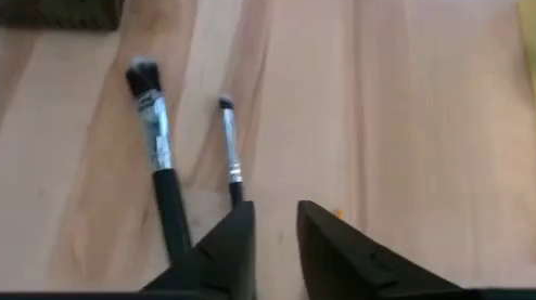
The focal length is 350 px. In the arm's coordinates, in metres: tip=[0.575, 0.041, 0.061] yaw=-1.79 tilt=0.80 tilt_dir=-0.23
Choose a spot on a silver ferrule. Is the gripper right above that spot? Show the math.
Silver ferrule: at (151, 101)
Spot straight below the gripper: (270, 255)
Gap right in the picture ≈ -0.062 m
Gap up in the picture ≈ 0.074 m
Picture right, in the arm's axes = (cos(yaw), sin(yaw)) = (cos(-1.79), sin(-1.79)) = (-0.217, -0.976)
Picture up, in the arm's axes = (-sin(yaw), cos(yaw)) = (0.976, -0.217)
Move = gap right × picture right + gap up × picture up = -0.062 × (-0.217, -0.976) + 0.074 × (0.976, -0.217) = (0.086, 0.044) m
Goal = tip + move = (0.575, 0.041) + (0.086, 0.044) = (0.661, 0.085) m
Distance to move = √(0.086² + 0.044²) = 0.097 m
Lined up (within 0.02 m)? 0.097 ≥ 0.02, so no
